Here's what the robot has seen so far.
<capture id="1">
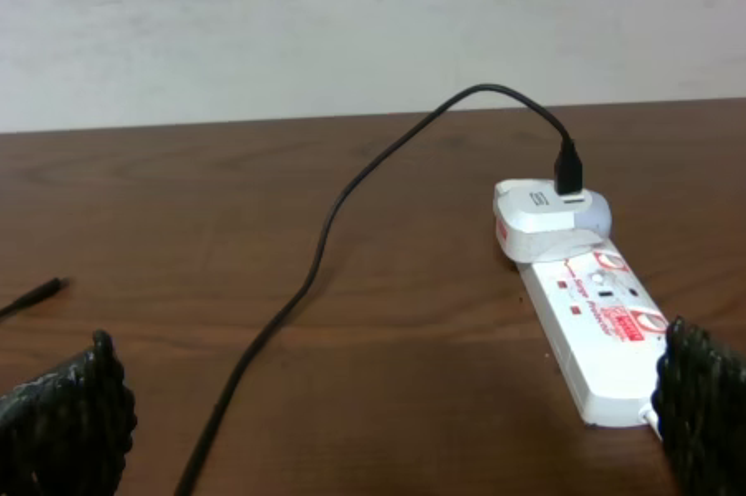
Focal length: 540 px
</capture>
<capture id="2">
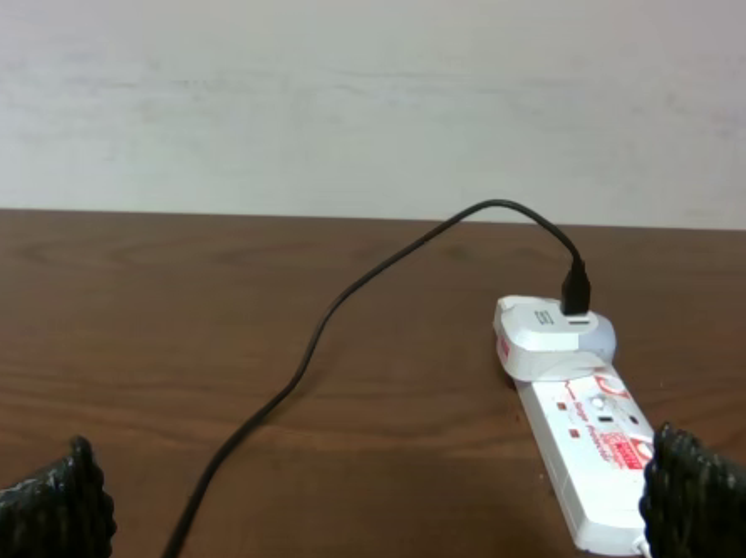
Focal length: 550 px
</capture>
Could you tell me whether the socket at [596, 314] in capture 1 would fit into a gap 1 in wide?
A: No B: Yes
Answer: A
